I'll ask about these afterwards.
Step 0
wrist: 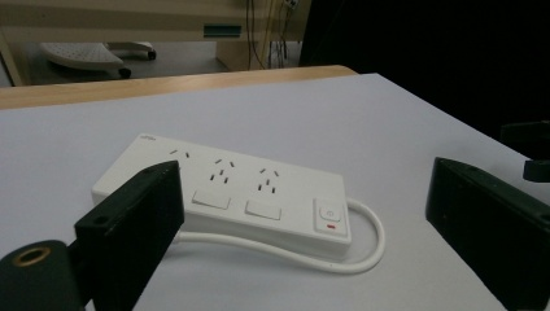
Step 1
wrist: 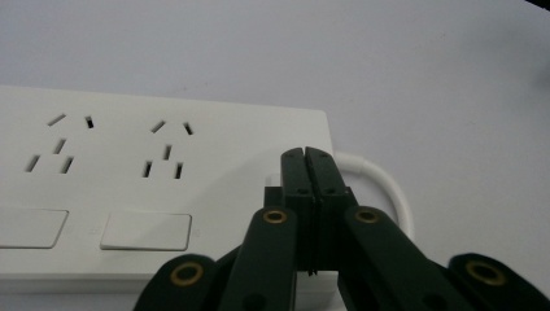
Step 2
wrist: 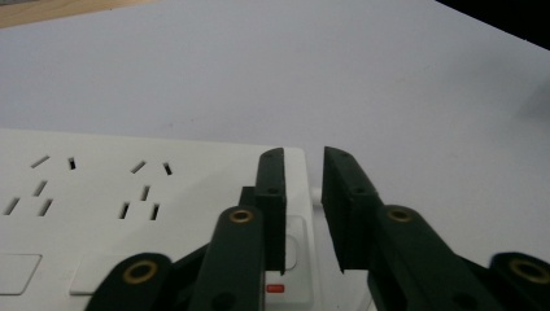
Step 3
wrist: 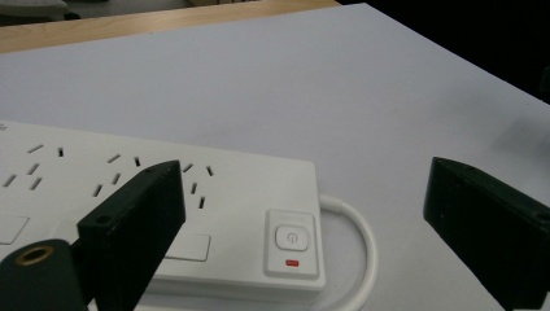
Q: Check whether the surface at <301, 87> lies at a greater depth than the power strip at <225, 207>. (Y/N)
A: Y
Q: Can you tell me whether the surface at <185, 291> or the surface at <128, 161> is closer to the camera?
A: The surface at <185, 291>
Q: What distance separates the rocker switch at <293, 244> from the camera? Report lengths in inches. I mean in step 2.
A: 4.7 inches
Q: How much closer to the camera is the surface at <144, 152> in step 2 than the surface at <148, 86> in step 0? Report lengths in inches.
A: 12.0 inches
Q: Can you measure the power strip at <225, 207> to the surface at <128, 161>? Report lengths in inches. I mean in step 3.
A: 2.6 inches
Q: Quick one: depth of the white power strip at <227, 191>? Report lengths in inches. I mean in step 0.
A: 9.6 inches
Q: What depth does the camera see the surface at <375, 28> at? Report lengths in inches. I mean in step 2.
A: 12.5 inches
